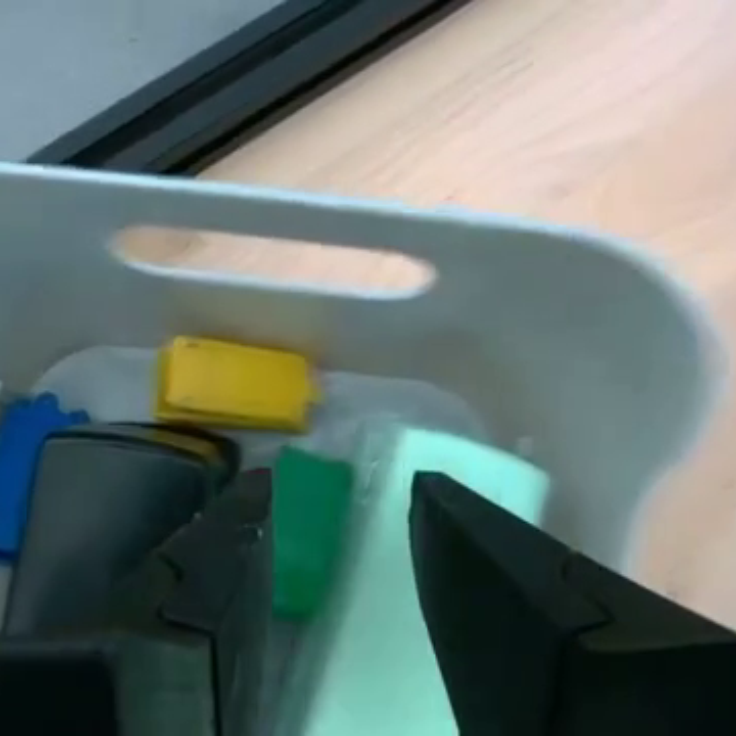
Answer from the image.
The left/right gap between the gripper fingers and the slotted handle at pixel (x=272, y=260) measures 1.2 cm to the left.
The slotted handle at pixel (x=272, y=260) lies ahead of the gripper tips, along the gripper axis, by 8.4 cm.
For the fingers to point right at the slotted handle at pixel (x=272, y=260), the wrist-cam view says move up.
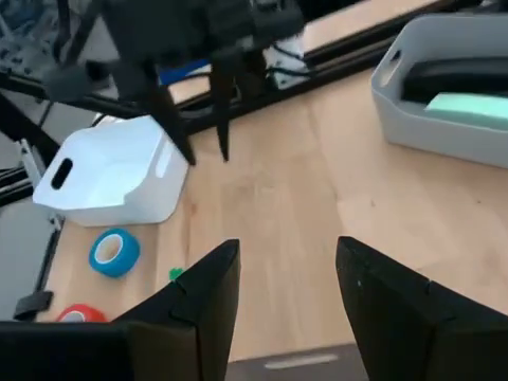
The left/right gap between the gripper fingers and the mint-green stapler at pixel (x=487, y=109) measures 21.7 cm to the right.
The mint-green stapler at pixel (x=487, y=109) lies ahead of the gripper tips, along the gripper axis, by 24.5 cm.
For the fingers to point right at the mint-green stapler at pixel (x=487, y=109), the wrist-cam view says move up.
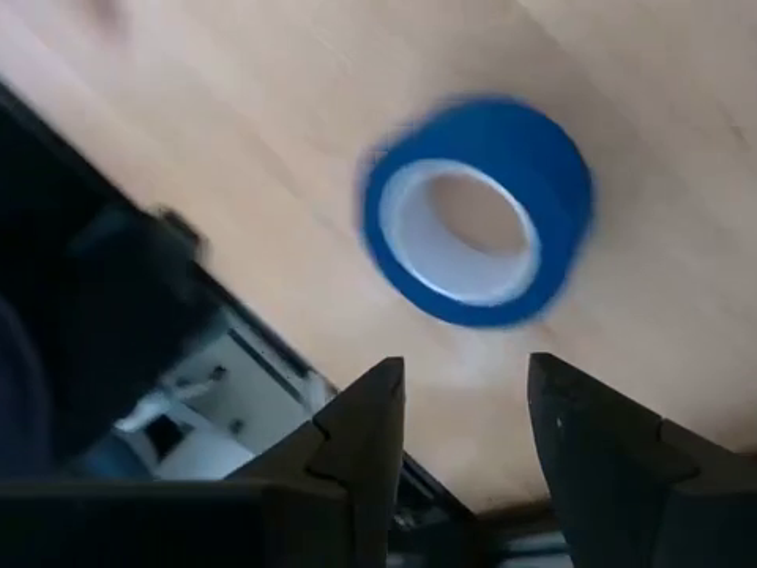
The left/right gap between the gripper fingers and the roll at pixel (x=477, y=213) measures 0.8 cm to the right.
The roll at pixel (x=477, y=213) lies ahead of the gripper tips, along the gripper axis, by 6.1 cm.
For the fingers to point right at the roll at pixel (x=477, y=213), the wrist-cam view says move up.
